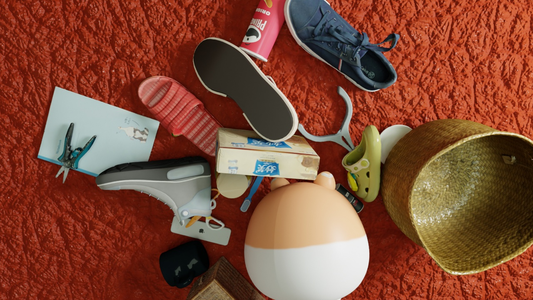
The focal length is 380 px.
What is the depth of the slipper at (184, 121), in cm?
87.5
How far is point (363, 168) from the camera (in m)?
0.823
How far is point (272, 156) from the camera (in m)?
0.799
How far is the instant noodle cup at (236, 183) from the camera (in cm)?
87.3
